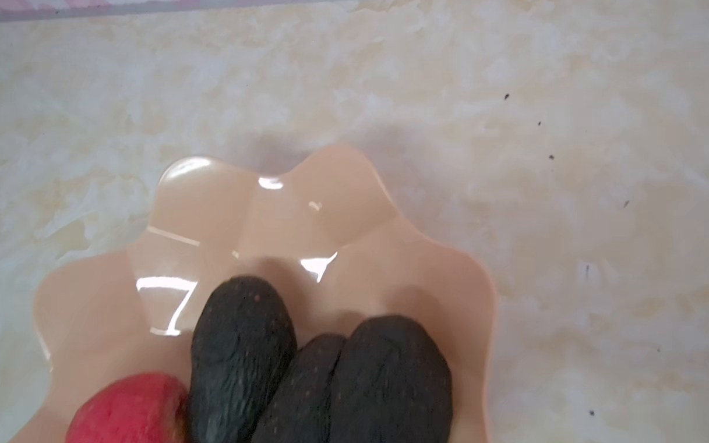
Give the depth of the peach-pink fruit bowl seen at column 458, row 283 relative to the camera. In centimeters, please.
17.7 cm
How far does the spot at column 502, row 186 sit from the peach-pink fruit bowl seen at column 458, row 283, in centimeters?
10.2 cm
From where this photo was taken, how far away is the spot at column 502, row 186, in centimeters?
25.4 cm
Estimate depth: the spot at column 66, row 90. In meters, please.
0.399 m
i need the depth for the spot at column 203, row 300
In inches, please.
9.8 in
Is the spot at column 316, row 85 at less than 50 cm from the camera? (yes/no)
yes
